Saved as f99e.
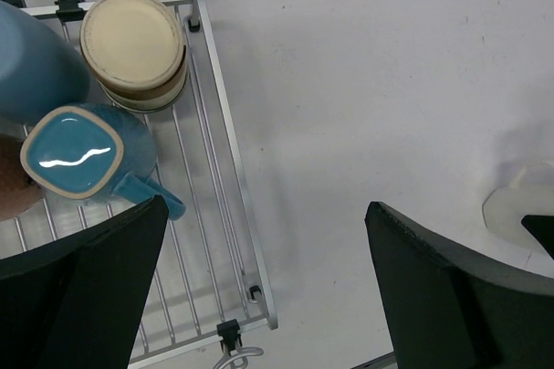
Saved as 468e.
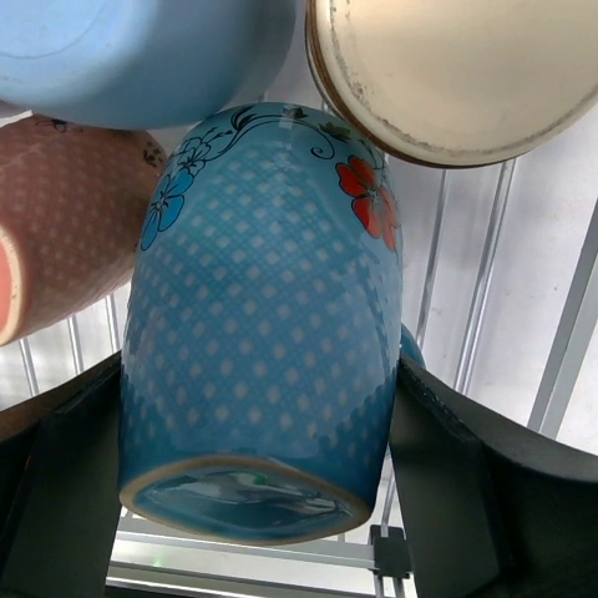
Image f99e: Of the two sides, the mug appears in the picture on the left.
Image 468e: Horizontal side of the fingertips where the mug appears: left
